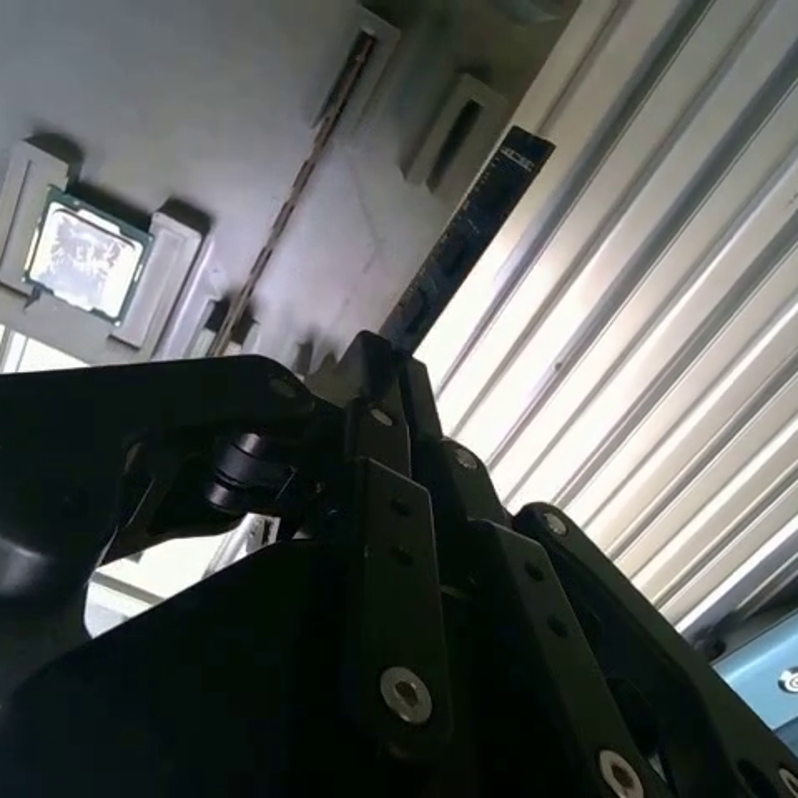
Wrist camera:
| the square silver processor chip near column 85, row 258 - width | 3.6 cm |
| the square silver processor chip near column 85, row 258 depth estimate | 22.4 cm |
